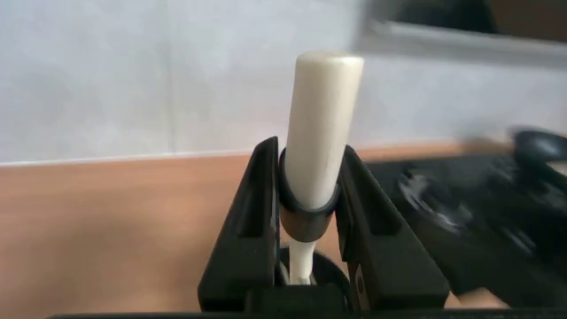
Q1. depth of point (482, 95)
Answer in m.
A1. 1.033 m

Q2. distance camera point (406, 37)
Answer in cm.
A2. 76.5 cm

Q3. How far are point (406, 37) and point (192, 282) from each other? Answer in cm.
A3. 77.5 cm

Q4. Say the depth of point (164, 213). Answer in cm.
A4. 60.4 cm

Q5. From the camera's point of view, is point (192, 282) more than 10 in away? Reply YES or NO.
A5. YES

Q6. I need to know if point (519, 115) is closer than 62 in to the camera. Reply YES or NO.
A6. YES

